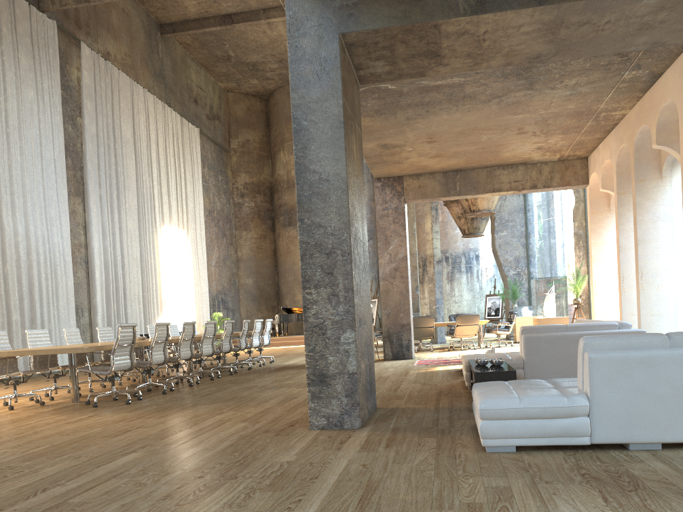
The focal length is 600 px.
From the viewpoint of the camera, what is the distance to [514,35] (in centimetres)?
539

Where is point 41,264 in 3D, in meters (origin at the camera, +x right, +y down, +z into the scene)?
(-6.93, 0.20, 13.87)

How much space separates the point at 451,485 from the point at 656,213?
762 centimetres

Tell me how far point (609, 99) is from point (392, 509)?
26.0 ft

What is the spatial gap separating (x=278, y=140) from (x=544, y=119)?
65.2 ft

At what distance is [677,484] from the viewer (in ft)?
9.36

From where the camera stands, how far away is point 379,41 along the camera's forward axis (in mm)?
5355

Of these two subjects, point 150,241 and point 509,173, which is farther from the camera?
point 150,241

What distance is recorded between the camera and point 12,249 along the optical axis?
42.8 feet

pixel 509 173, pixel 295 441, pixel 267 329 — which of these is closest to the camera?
pixel 295 441

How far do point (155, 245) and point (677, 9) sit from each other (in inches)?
663

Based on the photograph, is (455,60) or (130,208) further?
(130,208)

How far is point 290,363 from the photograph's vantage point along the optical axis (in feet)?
43.6

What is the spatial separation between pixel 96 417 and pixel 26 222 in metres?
8.82

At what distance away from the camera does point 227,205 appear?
2697cm

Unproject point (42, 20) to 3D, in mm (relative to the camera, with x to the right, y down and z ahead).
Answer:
(-7164, -5597, 15190)

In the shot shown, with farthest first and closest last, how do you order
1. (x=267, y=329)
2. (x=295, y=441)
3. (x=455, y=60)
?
(x=267, y=329), (x=455, y=60), (x=295, y=441)

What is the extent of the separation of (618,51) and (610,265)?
276 inches

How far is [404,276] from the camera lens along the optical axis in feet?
41.2

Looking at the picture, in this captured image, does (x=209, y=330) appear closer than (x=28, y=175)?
Yes

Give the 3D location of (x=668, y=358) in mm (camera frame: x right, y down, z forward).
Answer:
(2007, 627, 3608)

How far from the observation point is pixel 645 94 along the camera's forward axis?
8.73m

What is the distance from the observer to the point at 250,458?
3961mm
